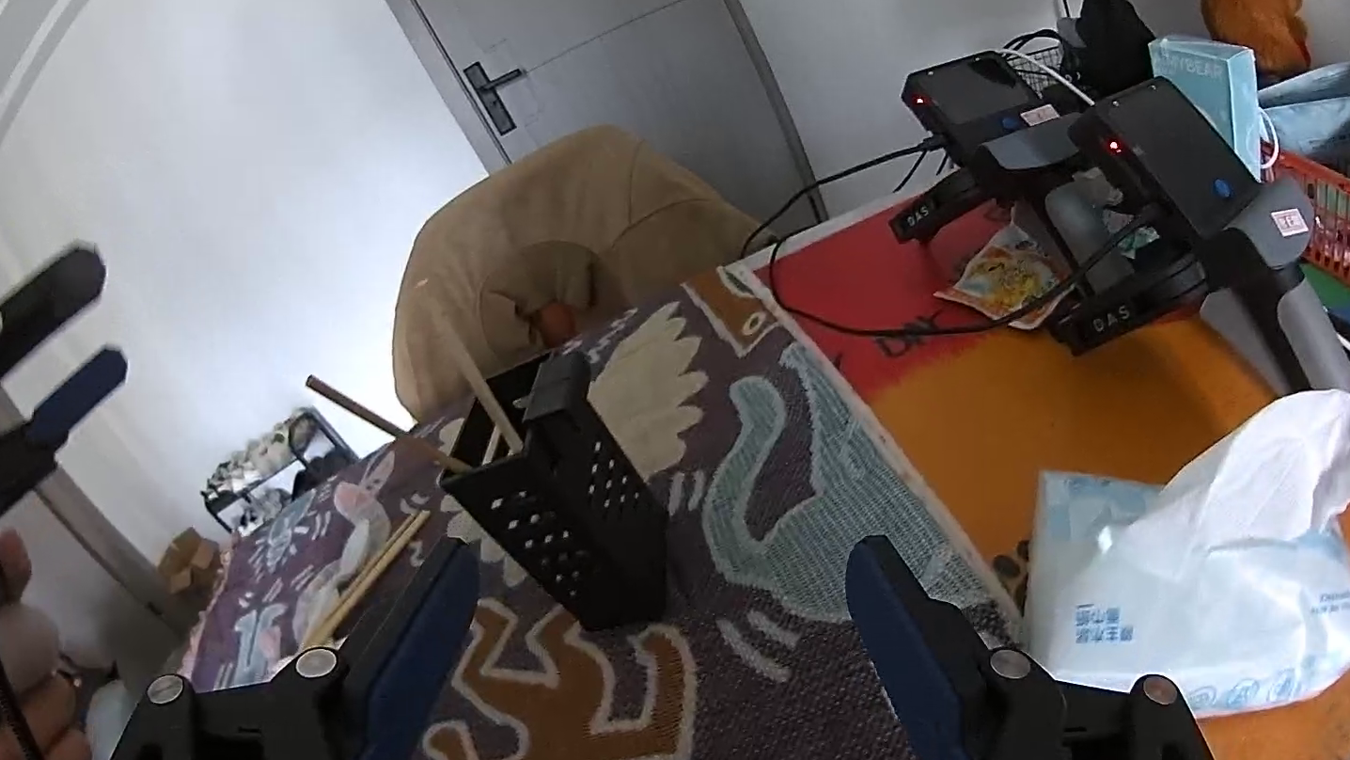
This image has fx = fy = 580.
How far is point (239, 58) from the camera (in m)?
1.19
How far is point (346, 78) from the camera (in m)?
1.33
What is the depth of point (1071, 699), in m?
0.06
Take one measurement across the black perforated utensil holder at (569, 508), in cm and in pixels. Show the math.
Actual size ≈ 14.0 cm
Opposite edges: (491, 379), (619, 626)
Size in pixels = √((619 − 491)² + (626 − 379)²) = 278 px
